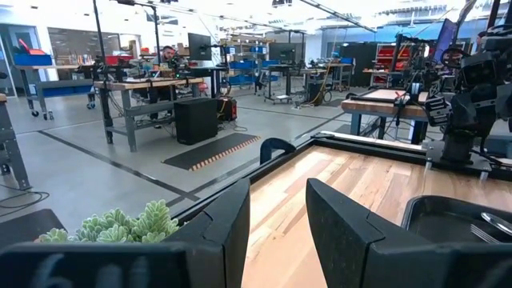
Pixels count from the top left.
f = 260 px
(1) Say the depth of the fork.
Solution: About 0.384 m from the camera.
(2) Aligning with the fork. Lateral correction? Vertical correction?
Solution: Approximately 0.318 m to the right and 0.196 m down.
